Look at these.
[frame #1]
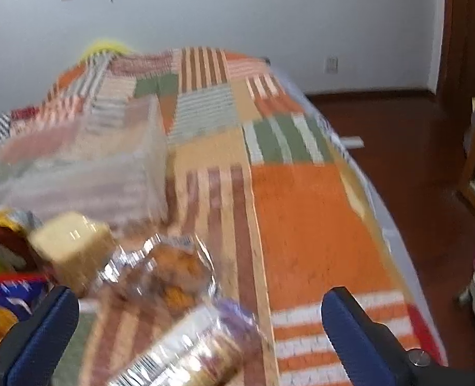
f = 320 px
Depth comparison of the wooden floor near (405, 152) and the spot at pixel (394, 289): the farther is the wooden floor near (405, 152).
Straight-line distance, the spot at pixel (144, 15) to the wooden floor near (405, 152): 57 in.
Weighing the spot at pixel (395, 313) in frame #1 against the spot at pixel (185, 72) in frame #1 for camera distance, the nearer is the spot at pixel (395, 313) in frame #1.
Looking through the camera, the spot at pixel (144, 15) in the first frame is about 55 in away.
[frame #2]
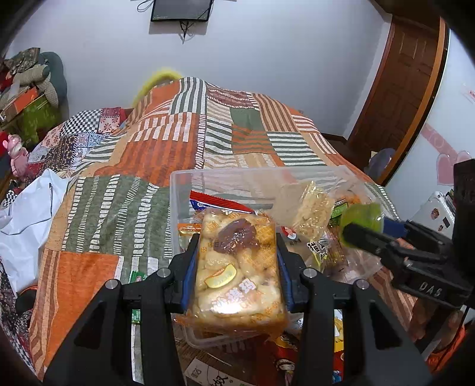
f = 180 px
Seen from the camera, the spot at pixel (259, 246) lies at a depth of 4 in.
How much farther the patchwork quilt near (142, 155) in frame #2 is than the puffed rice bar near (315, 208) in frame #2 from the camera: 7 in.
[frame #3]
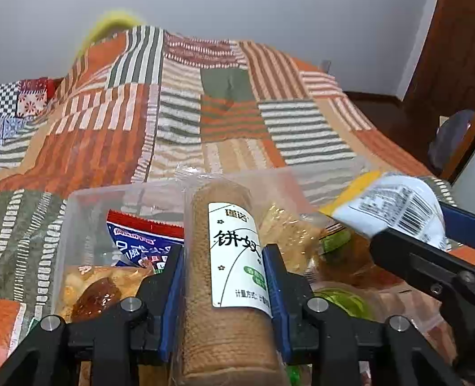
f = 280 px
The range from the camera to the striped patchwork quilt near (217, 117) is 19 in.
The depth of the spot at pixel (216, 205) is 5 in.
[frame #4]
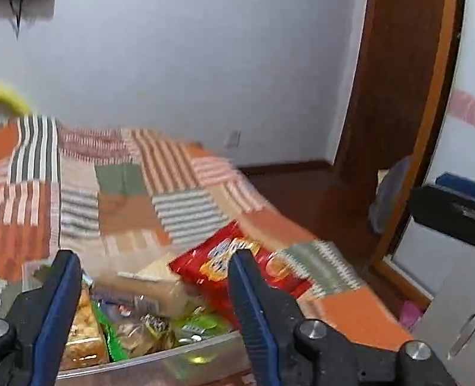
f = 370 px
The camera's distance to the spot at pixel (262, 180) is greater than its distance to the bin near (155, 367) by 77 in.
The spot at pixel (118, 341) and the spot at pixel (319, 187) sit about 85 in from each other.
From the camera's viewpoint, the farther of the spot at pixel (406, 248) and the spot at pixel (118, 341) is the spot at pixel (406, 248).
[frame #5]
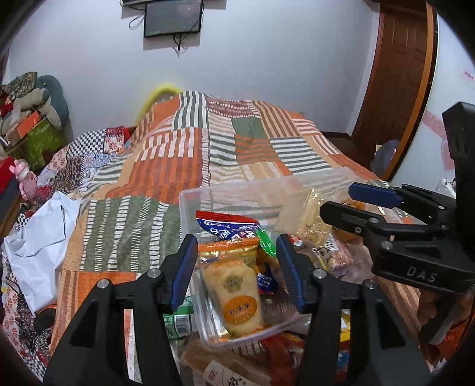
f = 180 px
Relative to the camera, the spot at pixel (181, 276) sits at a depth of 3 in.
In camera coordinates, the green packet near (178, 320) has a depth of 5 in.
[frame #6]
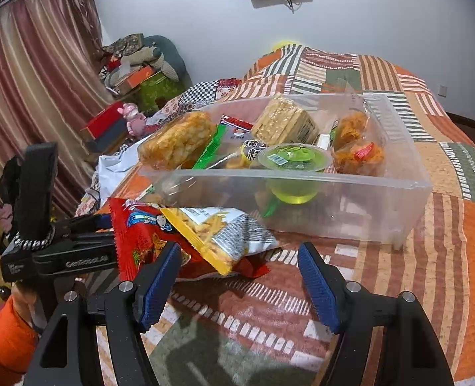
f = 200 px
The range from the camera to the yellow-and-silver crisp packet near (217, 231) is 5 in.
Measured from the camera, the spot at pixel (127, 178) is 17 in away.
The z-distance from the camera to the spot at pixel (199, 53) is 55 in.
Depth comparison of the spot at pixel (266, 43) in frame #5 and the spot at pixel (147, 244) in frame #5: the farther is the spot at pixel (266, 43) in frame #5.
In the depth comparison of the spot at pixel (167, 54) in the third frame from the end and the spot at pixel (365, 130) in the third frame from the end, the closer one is the spot at pixel (167, 54) in the third frame from the end.
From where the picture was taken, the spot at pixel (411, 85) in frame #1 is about 75 in away.
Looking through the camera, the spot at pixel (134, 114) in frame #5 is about 47 in away.
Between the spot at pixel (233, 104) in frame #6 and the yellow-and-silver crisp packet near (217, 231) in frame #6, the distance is 8 in.
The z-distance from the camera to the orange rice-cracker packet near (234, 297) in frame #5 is 5 in.
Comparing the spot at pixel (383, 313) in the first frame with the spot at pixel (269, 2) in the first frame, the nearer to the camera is the spot at pixel (383, 313) in the first frame.
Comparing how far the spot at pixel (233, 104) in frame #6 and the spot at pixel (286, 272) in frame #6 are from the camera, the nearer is the spot at pixel (286, 272) in frame #6.
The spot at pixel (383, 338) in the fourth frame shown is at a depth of 17 in.
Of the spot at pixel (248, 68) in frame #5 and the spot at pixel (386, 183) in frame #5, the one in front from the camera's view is the spot at pixel (386, 183) in frame #5.
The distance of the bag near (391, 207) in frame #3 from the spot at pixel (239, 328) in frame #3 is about 3 in.
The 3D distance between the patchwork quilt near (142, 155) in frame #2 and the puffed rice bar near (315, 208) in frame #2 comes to 13 in.
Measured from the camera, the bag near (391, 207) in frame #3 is 4 in away.
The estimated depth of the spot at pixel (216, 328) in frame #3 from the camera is 3 in.
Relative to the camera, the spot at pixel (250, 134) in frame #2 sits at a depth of 20 in.
